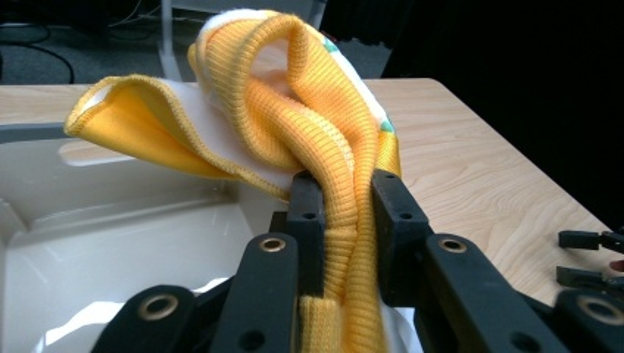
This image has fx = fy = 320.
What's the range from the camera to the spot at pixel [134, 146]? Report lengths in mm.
105 millimeters
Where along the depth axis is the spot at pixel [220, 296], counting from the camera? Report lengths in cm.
6.7 centimeters
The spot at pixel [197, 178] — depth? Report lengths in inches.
11.6 inches
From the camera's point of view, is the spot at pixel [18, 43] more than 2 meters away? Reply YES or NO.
NO
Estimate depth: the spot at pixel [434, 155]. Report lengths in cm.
48.2 centimeters
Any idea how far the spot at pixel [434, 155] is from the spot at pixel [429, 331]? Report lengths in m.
0.446 meters
